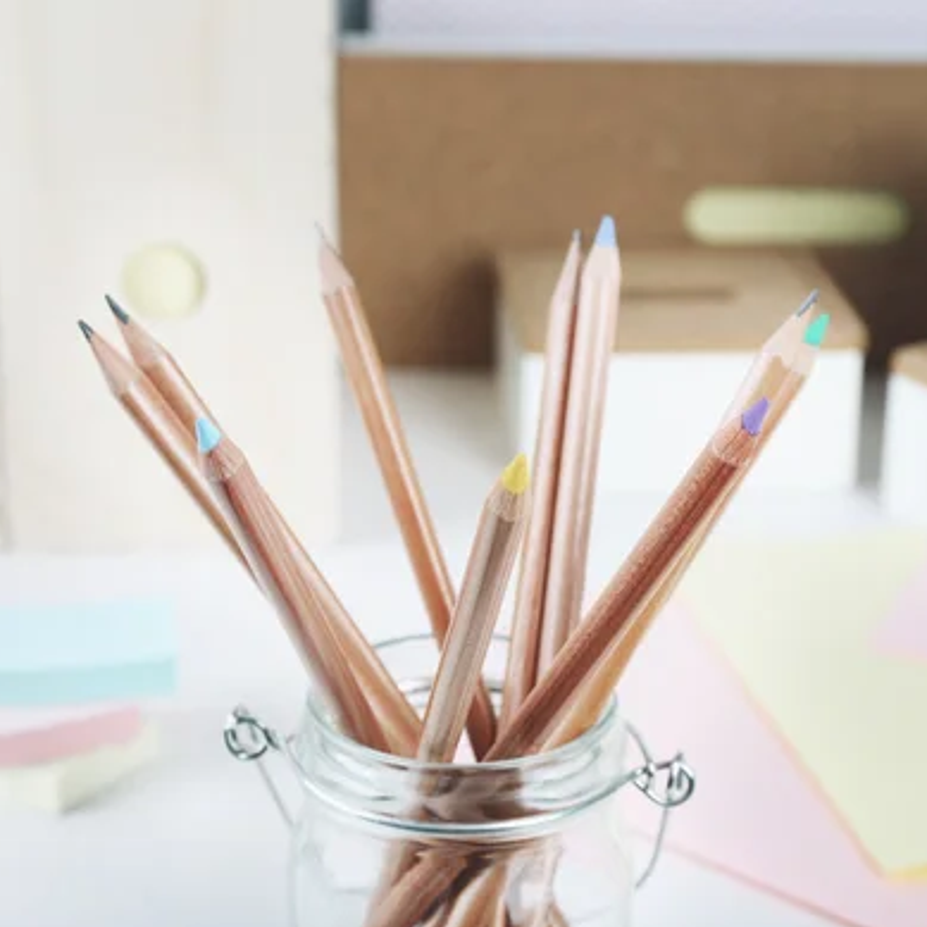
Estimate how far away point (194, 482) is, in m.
0.385
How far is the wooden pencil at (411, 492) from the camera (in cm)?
43.8
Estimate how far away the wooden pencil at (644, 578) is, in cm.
37.3
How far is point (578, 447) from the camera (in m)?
0.415
